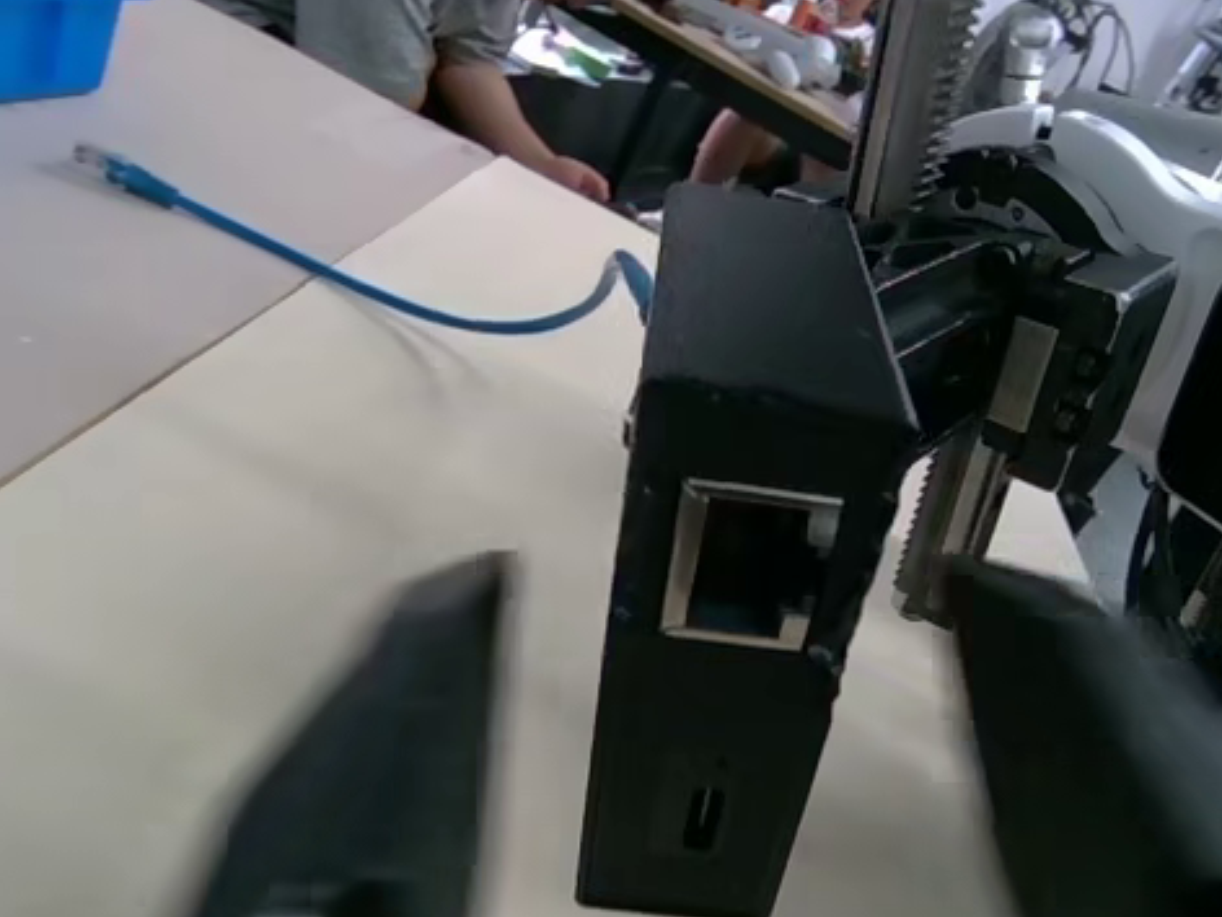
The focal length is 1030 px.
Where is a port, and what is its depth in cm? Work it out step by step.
Location: (754, 547)
Endpoints: (674, 556), (825, 577)
Size in the image = √((825 - 674)² + (577 - 556)²) = 152 px
True size ≈ 1.3 cm
Depth = focal length × true size / size in the image = 1030 × 1.3 / 152 = 8.8 cm
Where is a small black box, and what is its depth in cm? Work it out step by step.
Location: (777, 431)
Endpoints: (621, 543), (872, 575)
Size in the image = √((872 - 621)² + (575 - 543)²) = 253 px
True size ≈ 2.2 cm
Depth = focal length × true size / size in the image = 1030 × 2.2 / 253 = 9.0 cm
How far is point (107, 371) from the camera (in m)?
0.311
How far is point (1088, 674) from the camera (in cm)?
8.4
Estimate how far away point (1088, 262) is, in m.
0.161
